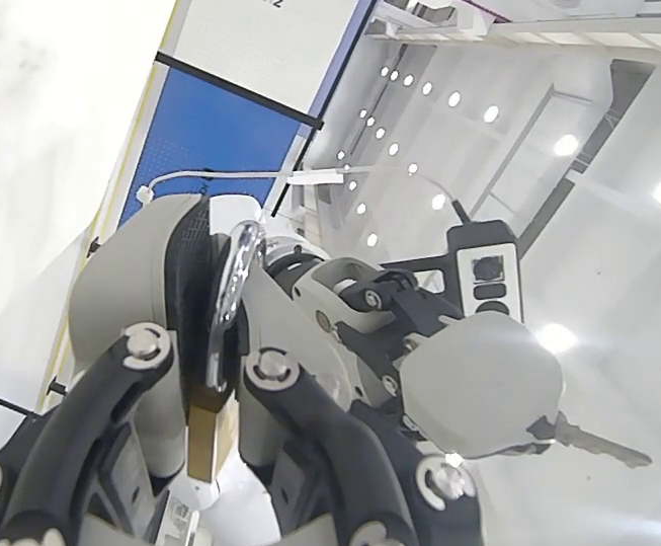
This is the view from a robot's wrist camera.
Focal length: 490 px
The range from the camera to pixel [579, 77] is 10.11 m.
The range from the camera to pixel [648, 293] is 8.43 m.
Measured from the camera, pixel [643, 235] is 8.72 m away.
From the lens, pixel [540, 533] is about 8.42 m away.
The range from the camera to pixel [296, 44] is 2.83 m.
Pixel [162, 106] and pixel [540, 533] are 8.63 m apart.
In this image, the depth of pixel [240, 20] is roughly 2.75 m.
